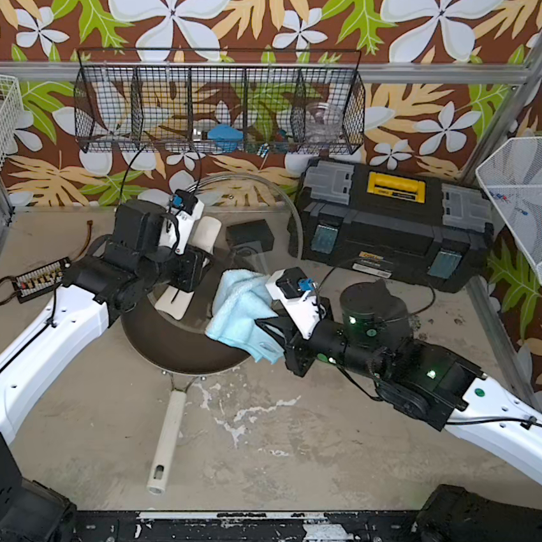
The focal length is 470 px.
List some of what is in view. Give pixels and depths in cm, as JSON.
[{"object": "black base rail", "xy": [319, 538], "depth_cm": 76.5}, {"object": "black wire basket", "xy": [249, 101], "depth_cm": 99.6}, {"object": "blue object in basket", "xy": [227, 138], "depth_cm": 96.6}]
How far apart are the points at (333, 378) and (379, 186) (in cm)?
43.3
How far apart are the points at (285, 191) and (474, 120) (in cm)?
45.0
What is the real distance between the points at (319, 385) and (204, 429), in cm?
24.6
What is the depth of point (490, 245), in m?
0.94
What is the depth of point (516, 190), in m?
1.02
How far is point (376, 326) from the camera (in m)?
0.53
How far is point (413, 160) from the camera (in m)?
1.15
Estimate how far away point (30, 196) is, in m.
1.25
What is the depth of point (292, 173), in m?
1.17
